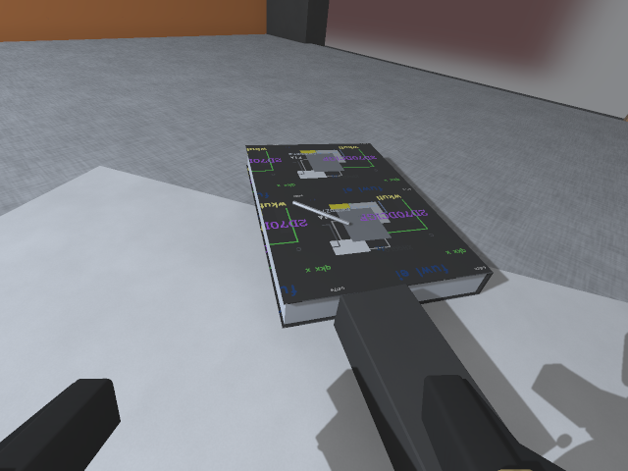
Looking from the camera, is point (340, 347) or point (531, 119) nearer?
point (340, 347)

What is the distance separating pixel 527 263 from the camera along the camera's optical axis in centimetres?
25.9

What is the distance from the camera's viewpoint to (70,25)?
28.78 inches

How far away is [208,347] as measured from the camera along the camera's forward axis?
0.171 metres

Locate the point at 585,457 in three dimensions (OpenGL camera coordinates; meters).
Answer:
(0.128, -0.105, -0.147)

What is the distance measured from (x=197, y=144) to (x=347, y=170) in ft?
0.625

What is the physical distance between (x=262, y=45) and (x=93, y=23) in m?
0.427

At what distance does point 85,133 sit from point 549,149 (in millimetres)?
639

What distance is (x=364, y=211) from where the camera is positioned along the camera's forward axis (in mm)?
249

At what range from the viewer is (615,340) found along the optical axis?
0.203 meters

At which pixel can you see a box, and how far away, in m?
(396, 367), 0.142 m

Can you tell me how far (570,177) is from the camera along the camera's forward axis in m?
0.406

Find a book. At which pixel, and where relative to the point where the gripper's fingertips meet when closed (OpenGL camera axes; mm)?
(359, 249), offset (43, 34, -129)

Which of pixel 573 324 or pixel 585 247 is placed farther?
pixel 585 247

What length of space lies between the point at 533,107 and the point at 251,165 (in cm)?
69.3

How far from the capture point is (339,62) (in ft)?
2.812

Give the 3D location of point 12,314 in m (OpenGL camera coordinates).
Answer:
(-0.169, -0.044, -0.175)

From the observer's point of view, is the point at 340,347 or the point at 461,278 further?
the point at 461,278

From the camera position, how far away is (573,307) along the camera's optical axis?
22.2 cm
